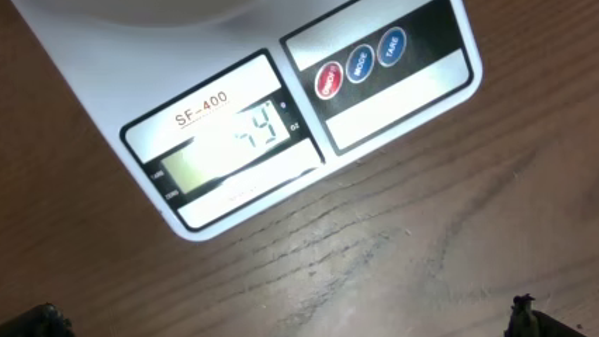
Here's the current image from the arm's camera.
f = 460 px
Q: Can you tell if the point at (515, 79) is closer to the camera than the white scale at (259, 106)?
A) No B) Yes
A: A) No
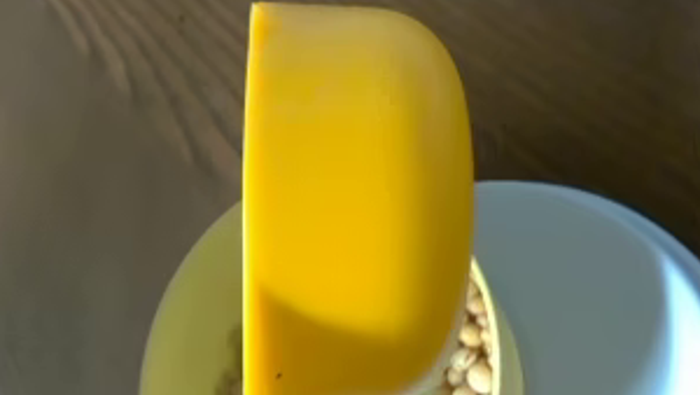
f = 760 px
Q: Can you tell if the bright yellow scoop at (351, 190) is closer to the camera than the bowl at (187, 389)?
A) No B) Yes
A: B) Yes
